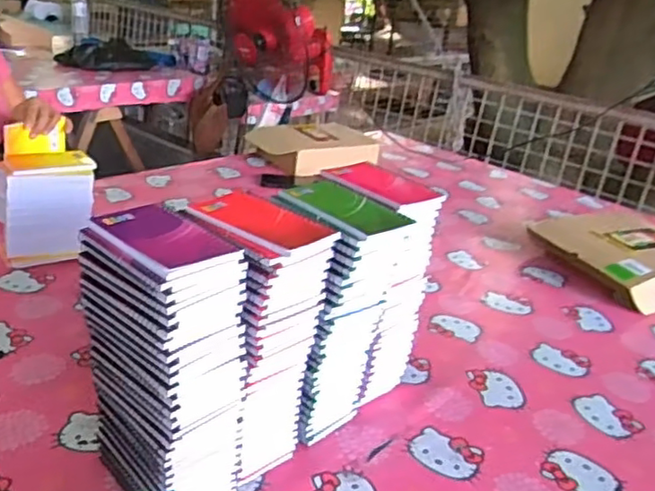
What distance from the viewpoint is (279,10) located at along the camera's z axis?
207.3 centimetres

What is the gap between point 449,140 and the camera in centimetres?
221.6

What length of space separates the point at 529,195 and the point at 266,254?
4.736ft

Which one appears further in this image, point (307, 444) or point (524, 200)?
point (524, 200)

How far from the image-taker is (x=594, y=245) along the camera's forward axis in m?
1.355

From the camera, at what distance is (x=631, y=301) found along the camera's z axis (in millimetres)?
1271

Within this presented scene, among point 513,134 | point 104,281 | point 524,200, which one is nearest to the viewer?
point 104,281

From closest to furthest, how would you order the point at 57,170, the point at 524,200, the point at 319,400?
1. the point at 319,400
2. the point at 57,170
3. the point at 524,200

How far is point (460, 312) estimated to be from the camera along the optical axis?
117.6 cm

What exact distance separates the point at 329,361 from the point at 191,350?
21.5 cm

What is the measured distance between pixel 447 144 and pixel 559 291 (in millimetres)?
1009

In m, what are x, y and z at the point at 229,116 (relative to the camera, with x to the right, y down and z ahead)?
(-0.437, -0.572, 2.815)

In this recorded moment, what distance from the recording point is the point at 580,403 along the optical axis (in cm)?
96.5

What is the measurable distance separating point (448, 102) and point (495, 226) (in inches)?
30.21

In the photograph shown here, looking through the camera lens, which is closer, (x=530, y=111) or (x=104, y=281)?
(x=104, y=281)

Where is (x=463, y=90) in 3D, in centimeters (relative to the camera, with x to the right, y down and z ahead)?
(43.7, -50.8, 213.4)

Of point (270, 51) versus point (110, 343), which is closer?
point (110, 343)

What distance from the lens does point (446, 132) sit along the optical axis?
2.232m

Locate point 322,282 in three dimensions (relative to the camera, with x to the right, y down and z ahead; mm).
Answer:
(-6, 38, 662)

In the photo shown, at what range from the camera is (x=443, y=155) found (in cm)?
201.8

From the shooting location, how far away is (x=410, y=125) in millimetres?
2359

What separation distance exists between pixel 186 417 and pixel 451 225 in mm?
1049

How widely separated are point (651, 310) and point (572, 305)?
0.510 feet
